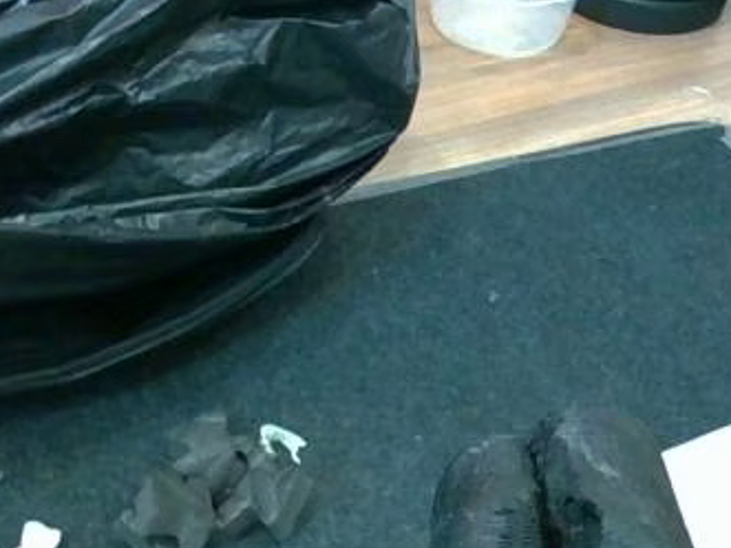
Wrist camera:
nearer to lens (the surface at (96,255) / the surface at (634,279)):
the surface at (96,255)
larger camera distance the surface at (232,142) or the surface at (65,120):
the surface at (232,142)
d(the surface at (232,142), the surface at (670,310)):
12.1 inches
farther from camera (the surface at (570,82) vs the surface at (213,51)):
the surface at (570,82)
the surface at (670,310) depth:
23.4 inches
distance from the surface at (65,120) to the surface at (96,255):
2.5 inches
